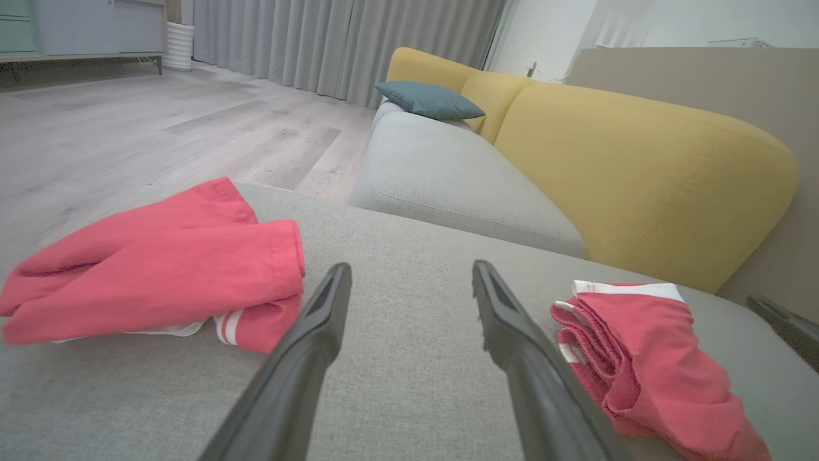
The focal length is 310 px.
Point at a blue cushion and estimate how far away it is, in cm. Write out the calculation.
Position in the image: (429, 98)
Edges: (375, 85), (484, 115)
Size in pixels = √((484 - 375)² + (115 - 85)²) = 113 px
Physical size ≈ 64.0 cm
Depth = focal length × physical size / size in pixels = 310 × 64.0 / 113 = 175.6 cm
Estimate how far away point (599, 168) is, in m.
0.807
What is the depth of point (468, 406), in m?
0.226
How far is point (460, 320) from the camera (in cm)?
29.6
